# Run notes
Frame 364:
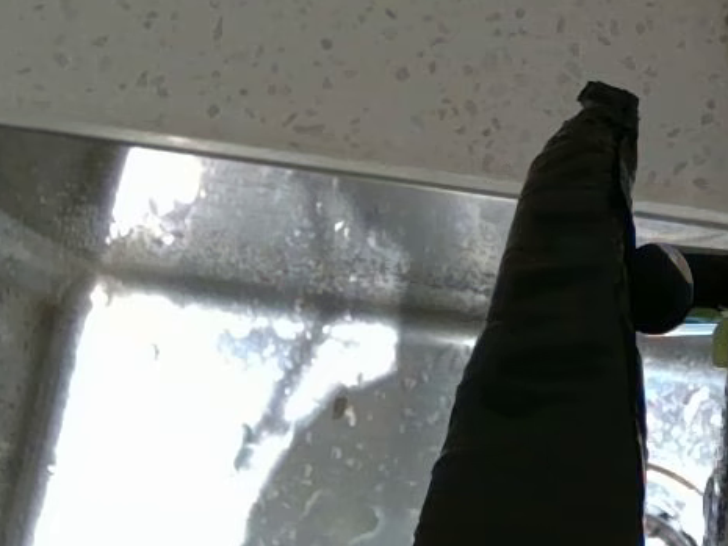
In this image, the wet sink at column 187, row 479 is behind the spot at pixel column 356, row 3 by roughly 20.9 cm.
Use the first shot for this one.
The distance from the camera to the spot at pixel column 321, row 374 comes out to 43.5 cm.
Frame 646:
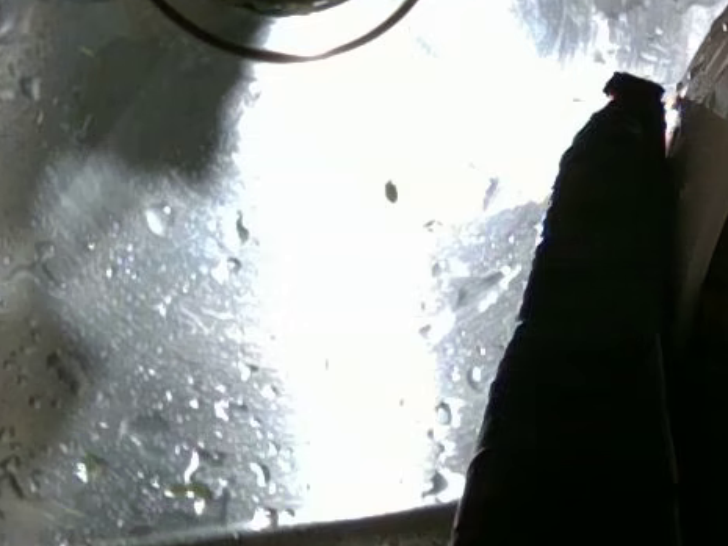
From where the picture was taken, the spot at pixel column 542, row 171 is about 40.5 cm away.
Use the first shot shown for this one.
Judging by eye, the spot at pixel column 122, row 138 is 23.5 cm from the camera.
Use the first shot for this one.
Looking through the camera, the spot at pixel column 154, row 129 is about 23.3 cm away.
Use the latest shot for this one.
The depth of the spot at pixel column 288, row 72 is 38.8 cm.
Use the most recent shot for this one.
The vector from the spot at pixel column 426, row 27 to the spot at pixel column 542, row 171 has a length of 7.4 cm.
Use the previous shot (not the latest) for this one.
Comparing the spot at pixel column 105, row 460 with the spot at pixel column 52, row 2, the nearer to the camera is the spot at pixel column 52, row 2.
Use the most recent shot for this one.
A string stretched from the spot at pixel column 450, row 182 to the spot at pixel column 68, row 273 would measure 15.0 cm.
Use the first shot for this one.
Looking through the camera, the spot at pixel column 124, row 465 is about 43.9 cm away.
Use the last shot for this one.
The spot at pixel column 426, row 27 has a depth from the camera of 38.1 cm.
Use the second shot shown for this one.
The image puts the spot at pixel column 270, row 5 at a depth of 37.9 cm.
